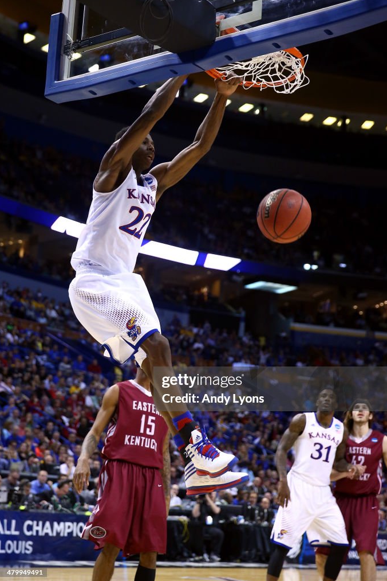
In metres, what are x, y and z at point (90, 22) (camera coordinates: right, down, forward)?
(-0.65, -1.70, 4.43)

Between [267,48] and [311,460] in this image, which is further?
[311,460]

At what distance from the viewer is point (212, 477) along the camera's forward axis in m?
3.53

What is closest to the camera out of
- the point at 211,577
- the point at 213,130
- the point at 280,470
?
the point at 213,130

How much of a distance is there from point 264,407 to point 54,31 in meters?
15.8

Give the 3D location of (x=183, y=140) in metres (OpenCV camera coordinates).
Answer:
(-0.34, -5.11, 23.83)

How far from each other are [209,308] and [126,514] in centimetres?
1884

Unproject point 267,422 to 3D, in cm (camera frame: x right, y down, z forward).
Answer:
(192, 343, 1819)

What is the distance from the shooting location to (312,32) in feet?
11.6

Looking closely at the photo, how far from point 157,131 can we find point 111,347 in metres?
20.3

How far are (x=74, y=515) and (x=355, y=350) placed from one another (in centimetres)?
1699

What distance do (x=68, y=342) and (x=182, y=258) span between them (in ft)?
16.7

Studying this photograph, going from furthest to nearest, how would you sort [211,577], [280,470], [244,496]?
[244,496] → [211,577] → [280,470]

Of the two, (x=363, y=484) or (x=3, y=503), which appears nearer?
(x=363, y=484)

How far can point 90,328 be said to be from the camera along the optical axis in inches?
162

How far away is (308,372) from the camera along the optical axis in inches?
863

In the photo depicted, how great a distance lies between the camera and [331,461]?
6.56 meters

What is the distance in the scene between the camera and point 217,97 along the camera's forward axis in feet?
15.4

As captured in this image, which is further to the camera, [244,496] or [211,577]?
[244,496]

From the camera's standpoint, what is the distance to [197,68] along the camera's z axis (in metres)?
3.99

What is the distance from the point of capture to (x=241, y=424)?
1715 centimetres

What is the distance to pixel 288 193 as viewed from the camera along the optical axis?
5801mm

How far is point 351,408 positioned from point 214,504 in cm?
452
